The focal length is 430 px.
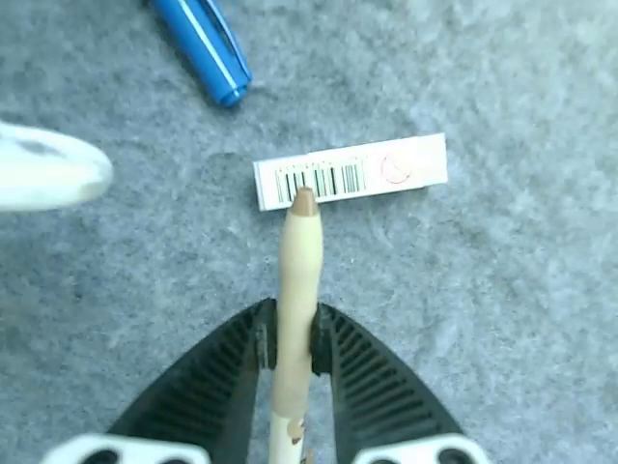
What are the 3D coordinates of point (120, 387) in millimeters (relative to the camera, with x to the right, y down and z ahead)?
(-73, 56, 159)

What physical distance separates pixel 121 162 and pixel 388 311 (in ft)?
0.346

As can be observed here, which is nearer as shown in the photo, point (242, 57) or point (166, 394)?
point (166, 394)

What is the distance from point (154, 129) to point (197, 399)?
0.092 meters

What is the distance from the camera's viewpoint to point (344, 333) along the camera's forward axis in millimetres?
115

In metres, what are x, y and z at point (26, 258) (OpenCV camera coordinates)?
(-0.100, 0.009, 0.149)

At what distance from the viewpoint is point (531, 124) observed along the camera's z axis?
0.492 ft

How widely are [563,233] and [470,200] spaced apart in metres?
0.037

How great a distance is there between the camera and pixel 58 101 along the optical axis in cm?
14.1

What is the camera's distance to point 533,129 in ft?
0.493

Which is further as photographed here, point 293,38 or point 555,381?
point 555,381

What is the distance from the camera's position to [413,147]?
0.438 feet

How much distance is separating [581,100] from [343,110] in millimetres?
83

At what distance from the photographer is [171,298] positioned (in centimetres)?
15.3

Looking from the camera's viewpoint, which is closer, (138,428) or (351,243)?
(138,428)

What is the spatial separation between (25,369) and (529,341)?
0.184m

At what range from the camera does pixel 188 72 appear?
0.461ft

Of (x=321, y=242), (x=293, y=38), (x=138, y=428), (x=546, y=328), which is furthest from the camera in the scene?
(x=546, y=328)

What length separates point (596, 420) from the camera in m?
0.172

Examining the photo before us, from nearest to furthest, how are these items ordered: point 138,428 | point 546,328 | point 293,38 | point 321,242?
point 138,428, point 321,242, point 293,38, point 546,328

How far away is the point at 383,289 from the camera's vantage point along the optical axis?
15.8 centimetres

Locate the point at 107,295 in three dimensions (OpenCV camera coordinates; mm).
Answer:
(-74, 22, 152)

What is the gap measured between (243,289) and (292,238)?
0.050 meters
